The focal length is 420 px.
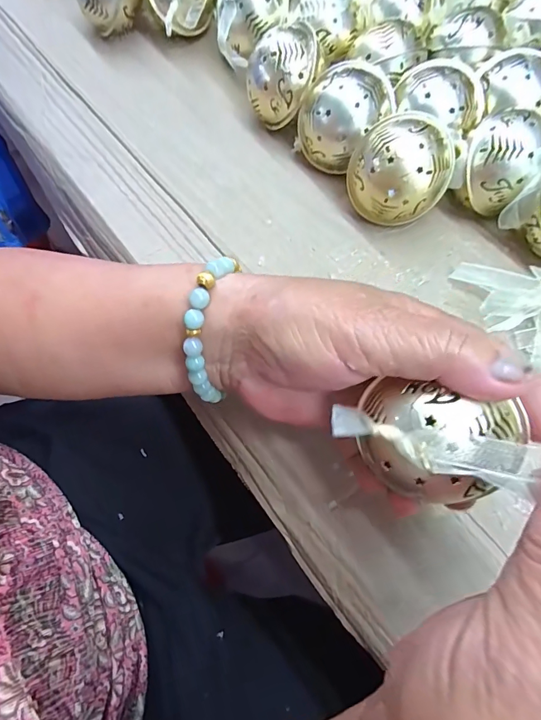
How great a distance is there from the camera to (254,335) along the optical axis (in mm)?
180

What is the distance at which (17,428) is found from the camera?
320 millimetres

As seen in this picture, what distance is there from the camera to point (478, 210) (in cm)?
31.7

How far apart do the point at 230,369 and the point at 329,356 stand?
0.06 metres

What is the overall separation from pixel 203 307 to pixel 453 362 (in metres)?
0.10

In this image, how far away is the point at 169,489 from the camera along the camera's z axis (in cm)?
35.2

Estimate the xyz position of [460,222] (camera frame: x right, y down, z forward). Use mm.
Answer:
(127, -91, 325)

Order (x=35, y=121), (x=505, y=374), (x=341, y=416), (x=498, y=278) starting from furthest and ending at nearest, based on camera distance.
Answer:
(x=35, y=121) → (x=498, y=278) → (x=341, y=416) → (x=505, y=374)

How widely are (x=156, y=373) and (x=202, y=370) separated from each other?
0.03 meters

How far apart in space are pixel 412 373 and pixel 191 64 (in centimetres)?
35.4

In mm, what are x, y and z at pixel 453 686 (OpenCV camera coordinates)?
(45, 83, 103)

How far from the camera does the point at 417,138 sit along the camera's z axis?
276mm

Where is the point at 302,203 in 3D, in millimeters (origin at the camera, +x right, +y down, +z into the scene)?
(19, -109, 326)

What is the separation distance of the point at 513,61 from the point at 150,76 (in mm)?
267

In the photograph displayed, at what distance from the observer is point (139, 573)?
0.34 m

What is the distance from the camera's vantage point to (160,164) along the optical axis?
0.32m

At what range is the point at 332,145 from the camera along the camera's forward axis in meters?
0.31

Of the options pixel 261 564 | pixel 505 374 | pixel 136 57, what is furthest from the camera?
pixel 261 564

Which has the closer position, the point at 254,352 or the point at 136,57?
the point at 254,352

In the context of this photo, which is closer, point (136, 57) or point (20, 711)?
point (20, 711)

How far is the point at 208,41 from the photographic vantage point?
0.39 m

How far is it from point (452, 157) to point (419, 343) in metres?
0.19

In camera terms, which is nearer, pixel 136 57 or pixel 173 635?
pixel 173 635
